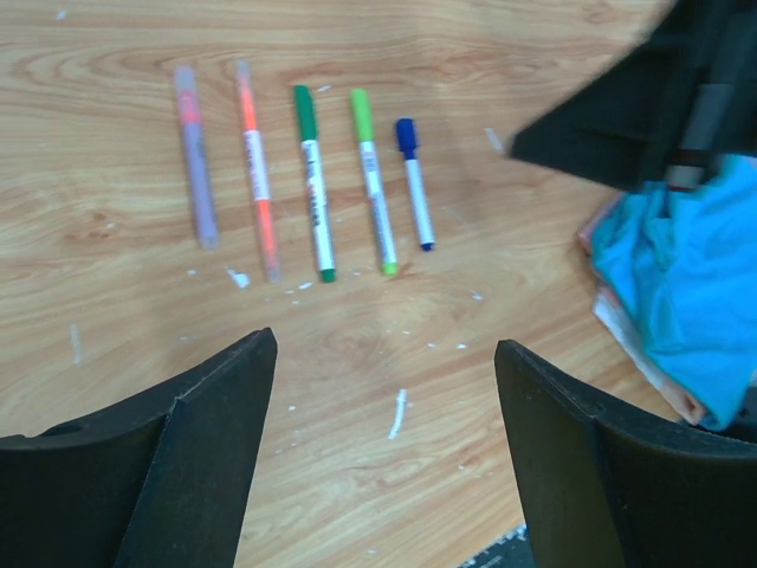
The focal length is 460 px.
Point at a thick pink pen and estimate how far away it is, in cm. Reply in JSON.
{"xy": [191, 115], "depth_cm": 28.8}
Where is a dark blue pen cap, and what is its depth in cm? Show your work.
Position in the image: (406, 124)
Opposite edges: (403, 117), (409, 158)
Apparent span = sqrt((409 - 403)^2 + (158 - 117)^2) = 41 px
Physical span: about 3.2 cm
Depth = focal length * physical span / apparent span = 460 * 3.2 / 41 = 35.9 cm
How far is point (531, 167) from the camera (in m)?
0.418
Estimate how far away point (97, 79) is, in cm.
27.7
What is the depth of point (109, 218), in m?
0.264
